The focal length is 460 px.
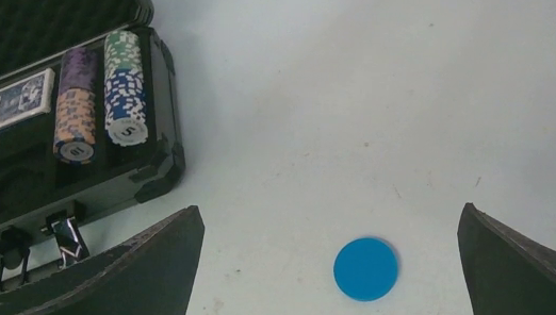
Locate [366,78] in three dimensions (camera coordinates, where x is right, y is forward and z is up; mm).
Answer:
(91, 461, 80)

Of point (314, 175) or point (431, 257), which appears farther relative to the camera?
point (314, 175)

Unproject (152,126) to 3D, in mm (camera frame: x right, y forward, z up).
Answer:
(-115, 446, 29)

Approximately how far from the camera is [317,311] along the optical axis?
34.7 cm

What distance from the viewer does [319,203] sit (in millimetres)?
399

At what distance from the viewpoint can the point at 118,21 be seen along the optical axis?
22.01 inches

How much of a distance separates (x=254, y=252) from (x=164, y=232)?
0.281 metres

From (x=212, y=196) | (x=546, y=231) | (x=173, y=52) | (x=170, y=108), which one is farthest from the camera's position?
(x=173, y=52)

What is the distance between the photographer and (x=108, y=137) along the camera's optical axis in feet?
1.506

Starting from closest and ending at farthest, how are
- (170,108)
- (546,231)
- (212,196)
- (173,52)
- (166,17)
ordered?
(546,231), (212,196), (170,108), (173,52), (166,17)

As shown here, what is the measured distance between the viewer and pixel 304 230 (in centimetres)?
38.9

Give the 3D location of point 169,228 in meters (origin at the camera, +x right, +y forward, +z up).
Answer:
(-0.028, 0.124, -0.019)

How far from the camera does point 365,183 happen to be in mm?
395

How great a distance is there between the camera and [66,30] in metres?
0.570

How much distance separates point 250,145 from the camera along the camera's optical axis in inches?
18.16

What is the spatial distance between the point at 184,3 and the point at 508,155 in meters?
0.467

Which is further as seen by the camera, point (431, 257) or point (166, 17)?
point (166, 17)

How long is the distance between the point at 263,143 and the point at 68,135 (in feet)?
0.584

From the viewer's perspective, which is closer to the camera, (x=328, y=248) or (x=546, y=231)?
(x=546, y=231)

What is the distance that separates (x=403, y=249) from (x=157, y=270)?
0.897ft

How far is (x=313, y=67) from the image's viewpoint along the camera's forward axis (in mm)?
492

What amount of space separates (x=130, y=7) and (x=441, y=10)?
35.1 centimetres
